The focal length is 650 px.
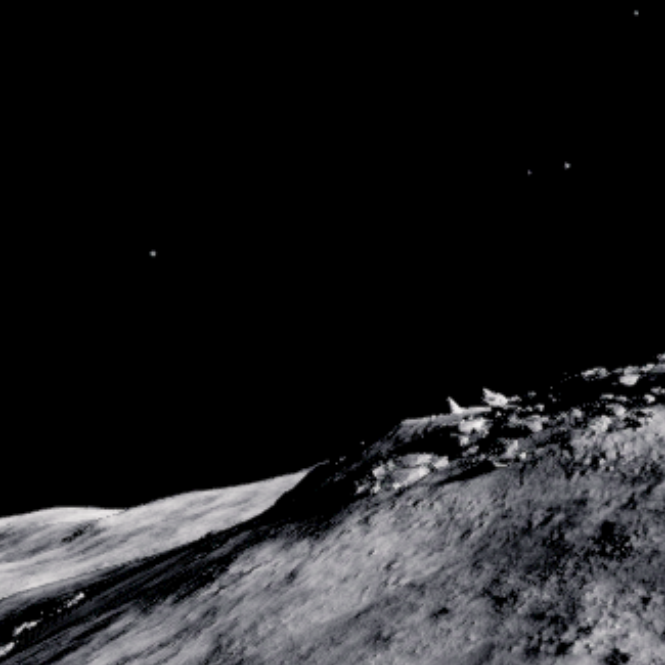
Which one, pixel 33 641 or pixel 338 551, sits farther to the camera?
pixel 33 641

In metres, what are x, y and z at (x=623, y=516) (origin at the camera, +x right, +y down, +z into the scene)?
(5.96, 3.79, 12.52)

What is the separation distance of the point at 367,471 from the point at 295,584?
32.3 ft

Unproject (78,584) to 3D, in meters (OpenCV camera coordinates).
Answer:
(-27.30, 27.54, 68.92)

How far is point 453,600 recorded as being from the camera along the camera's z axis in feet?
36.3

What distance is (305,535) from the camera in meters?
19.4

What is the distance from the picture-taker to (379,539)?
1665 cm

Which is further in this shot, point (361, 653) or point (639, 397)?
point (639, 397)

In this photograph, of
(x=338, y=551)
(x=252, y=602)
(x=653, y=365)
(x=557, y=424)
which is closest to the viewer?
(x=252, y=602)

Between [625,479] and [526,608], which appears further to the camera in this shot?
[625,479]

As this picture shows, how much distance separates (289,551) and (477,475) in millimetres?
6321

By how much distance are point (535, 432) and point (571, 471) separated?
5110 mm

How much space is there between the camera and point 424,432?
30445mm

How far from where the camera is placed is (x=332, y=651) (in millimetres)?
10331

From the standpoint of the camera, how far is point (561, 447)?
63.2ft

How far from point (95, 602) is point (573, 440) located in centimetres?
1714

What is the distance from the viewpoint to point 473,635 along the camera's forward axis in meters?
9.18

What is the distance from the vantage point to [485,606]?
10235 millimetres

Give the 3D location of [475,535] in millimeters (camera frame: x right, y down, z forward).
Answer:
(3432, 4871, 14770)

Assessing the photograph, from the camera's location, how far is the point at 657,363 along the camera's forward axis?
23.7 meters

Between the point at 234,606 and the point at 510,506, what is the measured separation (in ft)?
23.8

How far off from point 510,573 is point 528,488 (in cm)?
563

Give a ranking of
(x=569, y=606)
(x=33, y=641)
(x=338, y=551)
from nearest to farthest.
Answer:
(x=569, y=606) → (x=338, y=551) → (x=33, y=641)
